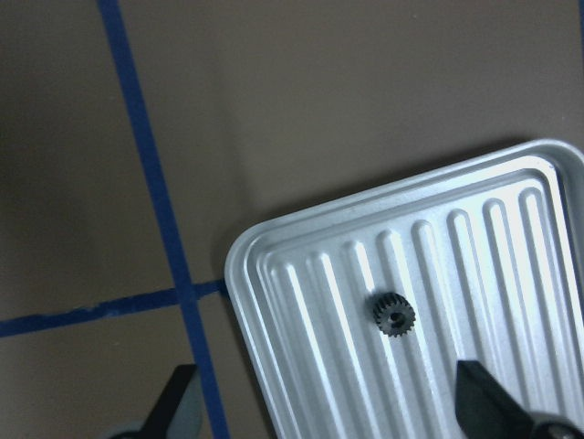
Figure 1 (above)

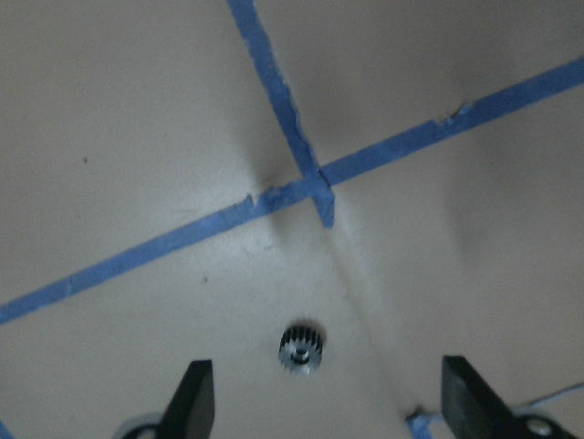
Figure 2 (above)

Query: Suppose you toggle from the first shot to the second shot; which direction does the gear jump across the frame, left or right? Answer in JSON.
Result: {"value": "left"}
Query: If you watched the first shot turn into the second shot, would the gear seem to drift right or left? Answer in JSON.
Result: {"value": "left"}
